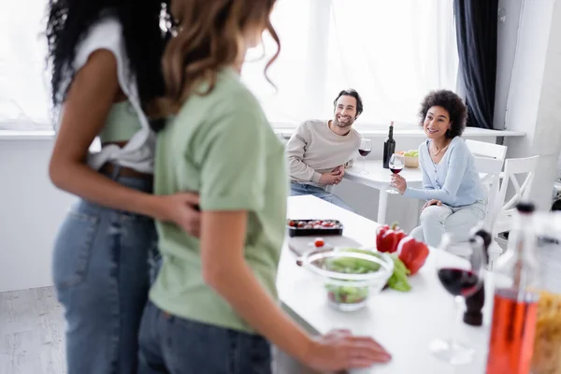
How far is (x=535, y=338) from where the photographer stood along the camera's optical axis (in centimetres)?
87

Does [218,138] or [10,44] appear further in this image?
[10,44]

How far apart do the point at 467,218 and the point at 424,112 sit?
70 cm

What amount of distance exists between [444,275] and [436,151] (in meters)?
2.20

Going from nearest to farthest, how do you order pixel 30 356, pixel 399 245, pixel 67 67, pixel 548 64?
1. pixel 67 67
2. pixel 399 245
3. pixel 30 356
4. pixel 548 64

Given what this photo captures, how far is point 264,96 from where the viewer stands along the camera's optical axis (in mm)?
3654

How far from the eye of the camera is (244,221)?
71 centimetres

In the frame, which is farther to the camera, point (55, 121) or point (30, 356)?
point (30, 356)

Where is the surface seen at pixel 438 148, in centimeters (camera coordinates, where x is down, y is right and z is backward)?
(-23, 93, -307)

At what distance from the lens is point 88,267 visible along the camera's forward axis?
0.90 metres

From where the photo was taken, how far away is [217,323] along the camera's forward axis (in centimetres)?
78

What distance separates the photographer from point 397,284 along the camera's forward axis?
4.12ft

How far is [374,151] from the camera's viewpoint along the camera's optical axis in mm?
3900

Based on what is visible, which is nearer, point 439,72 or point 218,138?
point 218,138

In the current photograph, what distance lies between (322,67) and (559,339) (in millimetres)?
3187

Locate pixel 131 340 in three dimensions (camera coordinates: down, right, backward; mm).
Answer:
(284, -275, -965)

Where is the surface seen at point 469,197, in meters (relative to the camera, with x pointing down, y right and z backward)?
(0.06, 1.07, -2.96)

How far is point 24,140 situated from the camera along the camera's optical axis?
2838 mm

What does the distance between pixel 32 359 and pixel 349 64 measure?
283 cm

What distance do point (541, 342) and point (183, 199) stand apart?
0.63 meters

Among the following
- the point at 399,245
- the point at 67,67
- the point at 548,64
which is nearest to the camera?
the point at 67,67

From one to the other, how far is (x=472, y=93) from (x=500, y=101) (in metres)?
0.34

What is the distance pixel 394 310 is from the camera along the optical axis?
114cm
